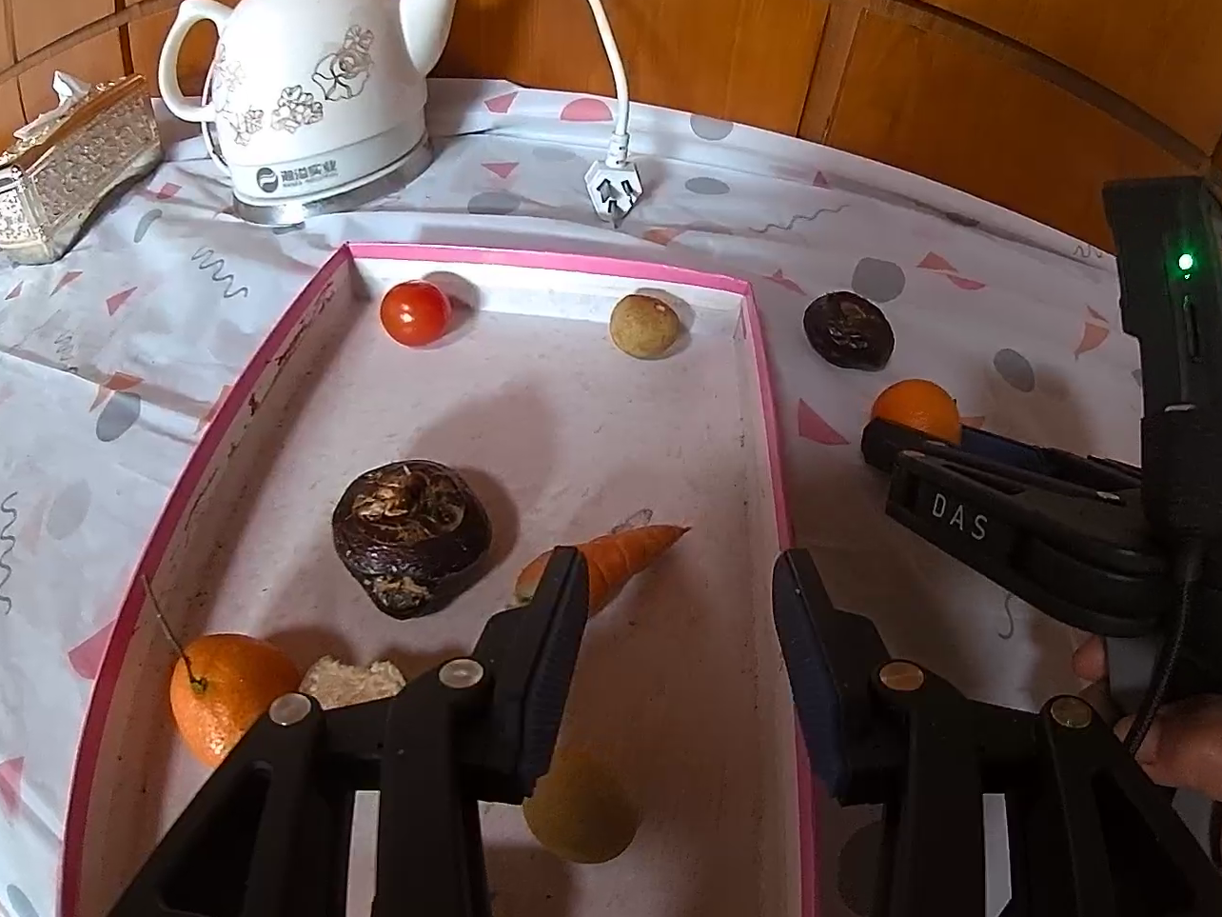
After rotating the image 180 degrees, does the white ceramic kettle appear to the left of the tan round fruit at (642, 326)?

no

Counting items across the picture from one side, which side, right or left, should you count from for the tan round fruit at (642, 326) to be counted after the white ceramic kettle?

left

